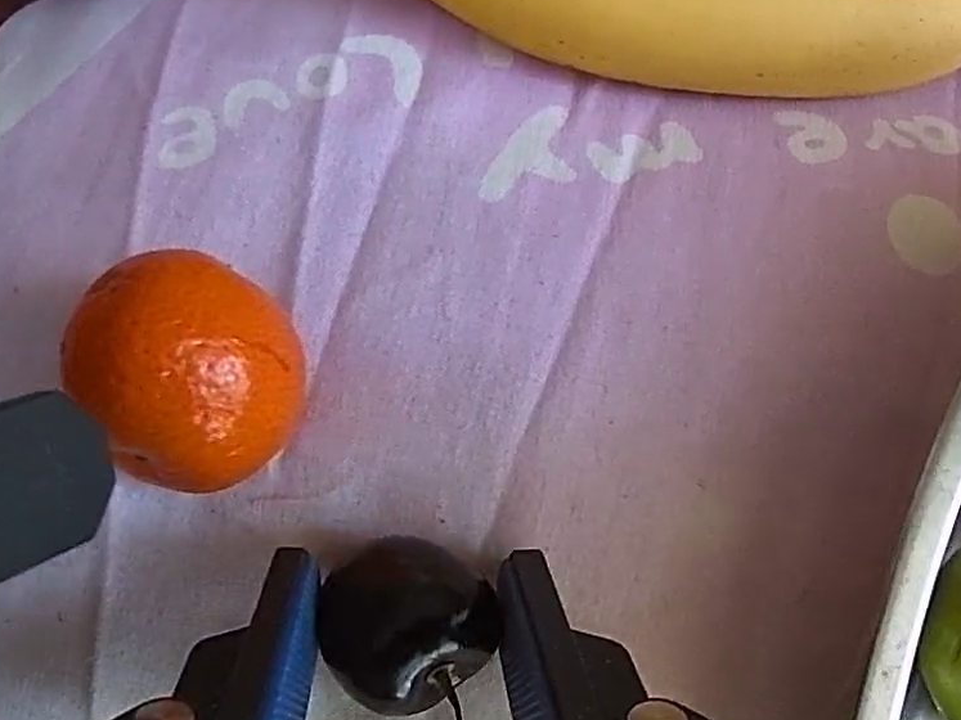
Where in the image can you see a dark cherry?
(409, 640)

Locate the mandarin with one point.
(184, 370)

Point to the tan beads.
Not in frame

